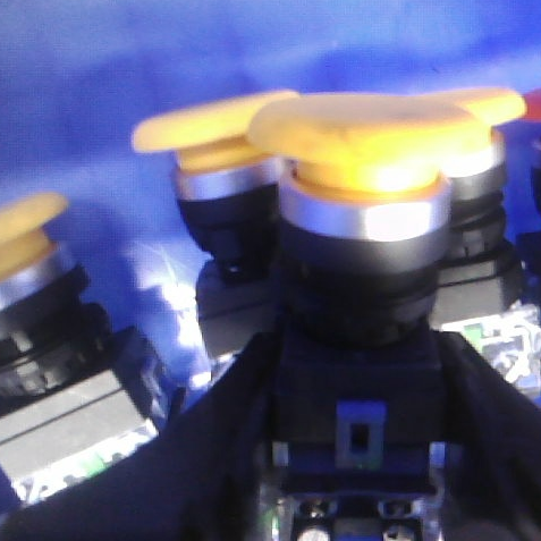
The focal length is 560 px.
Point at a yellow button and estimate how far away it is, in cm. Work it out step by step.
Position in the image: (18, 239)
Edges: (13, 203), (36, 260)
Size in the image = √((36 − 13)² + (260 − 203)²) = 61 px
Physical size ≈ 1.3 cm
Distance from the camera = focal length × physical size / size in the image = 560 × 1.3 / 61 = 11.9 cm
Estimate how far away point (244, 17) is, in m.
0.14
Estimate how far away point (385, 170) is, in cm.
9.0
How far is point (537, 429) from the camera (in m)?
0.08
